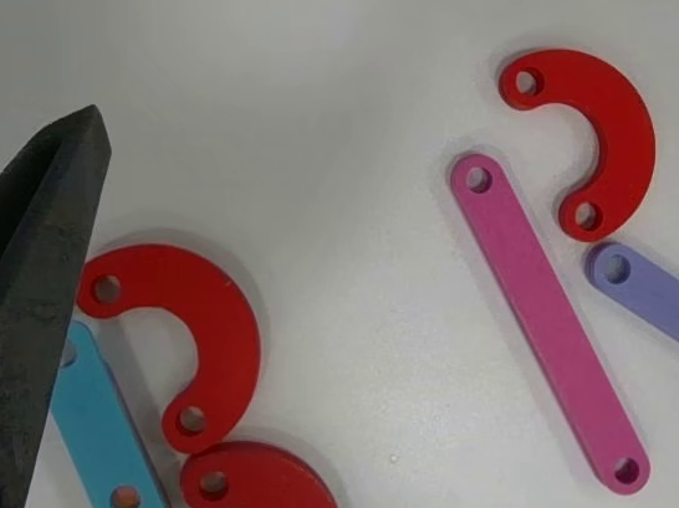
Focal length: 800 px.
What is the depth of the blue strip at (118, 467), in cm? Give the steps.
True size ≈ 2.0 cm
Endpoints: (84, 483), (144, 457)
Apparent size = √((144 - 84)² + (483 - 457)²) = 65 px
Depth = focal length × true size / apparent size = 800 × 2.0 / 65 = 24.6 cm
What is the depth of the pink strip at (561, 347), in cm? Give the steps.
True size ≈ 13.3 cm
Endpoints: (464, 155), (634, 491)
Apparent size = √((634 - 464)² + (491 - 155)²) = 377 px
Depth = focal length × true size / apparent size = 800 × 13.3 / 377 = 28.2 cm
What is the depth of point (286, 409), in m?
0.27
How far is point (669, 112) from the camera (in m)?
0.29
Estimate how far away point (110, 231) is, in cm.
26.3
